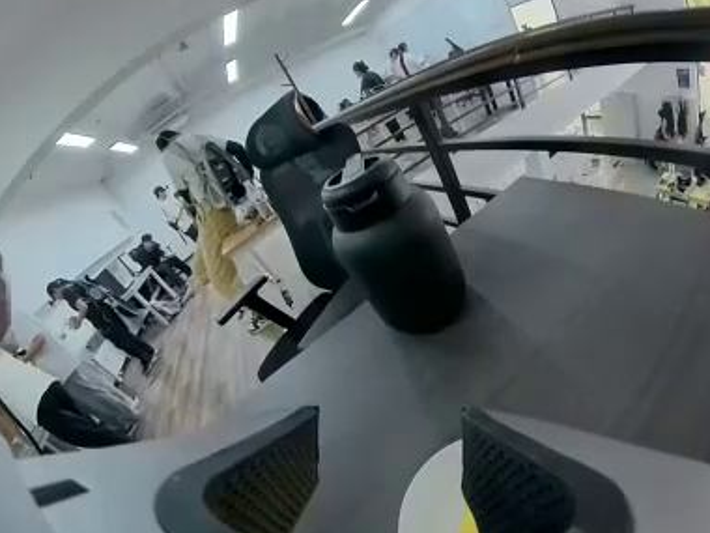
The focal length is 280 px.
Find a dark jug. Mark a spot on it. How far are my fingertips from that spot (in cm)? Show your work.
Where the fingertips would meet: pixel (368, 410), depth ~ 10.7 cm
Dark jug: pixel (391, 240), depth ~ 33.5 cm
Ahead = object depth - fingertip depth = 33.5 - 10.7 = 22.8 cm
Right of the fingertips ~ 1.3 cm
Down from the fingertips ~ -9.6 cm
Straight-line distance = sqrt(ahead**2 + right**2 + down**2) = sqrt(22.8**2 + 1.3**2 + (-9.6)**2) = 24.8 cm
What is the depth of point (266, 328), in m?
2.468
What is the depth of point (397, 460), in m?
0.286
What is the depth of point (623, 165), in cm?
428.1
